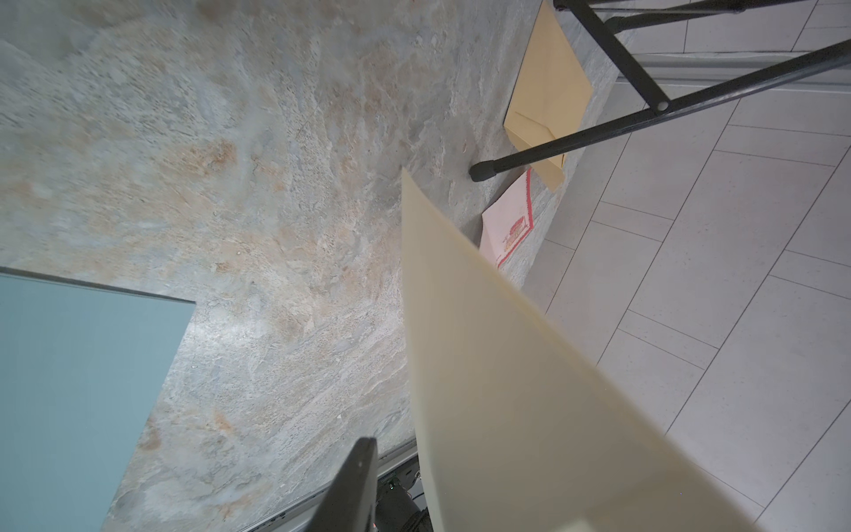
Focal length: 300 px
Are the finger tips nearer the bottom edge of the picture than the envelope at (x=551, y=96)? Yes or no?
Yes

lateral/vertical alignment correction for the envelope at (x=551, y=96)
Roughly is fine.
Right: 17 cm / up: 11 cm

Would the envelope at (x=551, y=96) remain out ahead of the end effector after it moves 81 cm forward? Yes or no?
No

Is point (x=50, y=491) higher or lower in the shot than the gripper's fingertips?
Lower

